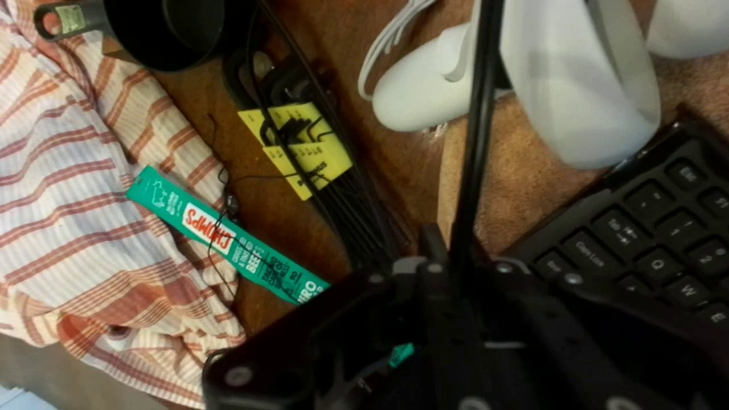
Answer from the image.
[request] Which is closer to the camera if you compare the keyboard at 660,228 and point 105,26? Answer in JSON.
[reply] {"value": "keyboard at 660,228"}
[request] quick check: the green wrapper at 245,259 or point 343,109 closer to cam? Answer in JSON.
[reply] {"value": "point 343,109"}
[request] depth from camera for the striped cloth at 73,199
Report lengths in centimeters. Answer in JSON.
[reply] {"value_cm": 31}
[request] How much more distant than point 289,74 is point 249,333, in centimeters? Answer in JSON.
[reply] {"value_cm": 11}
